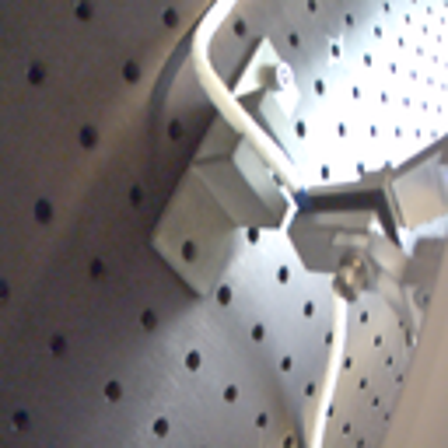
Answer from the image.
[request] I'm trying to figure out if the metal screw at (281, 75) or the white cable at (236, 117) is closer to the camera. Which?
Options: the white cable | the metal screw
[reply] the white cable
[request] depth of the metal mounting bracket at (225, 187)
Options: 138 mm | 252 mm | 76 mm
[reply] 138 mm
